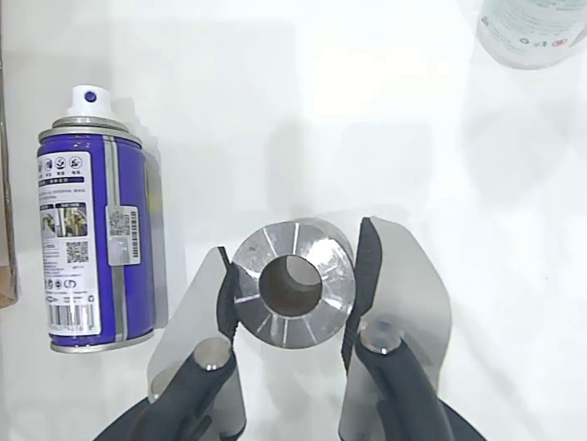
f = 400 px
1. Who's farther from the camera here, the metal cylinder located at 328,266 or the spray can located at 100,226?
The spray can
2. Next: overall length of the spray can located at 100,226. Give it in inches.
4.6 in
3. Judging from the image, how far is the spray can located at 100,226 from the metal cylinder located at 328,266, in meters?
0.110 m
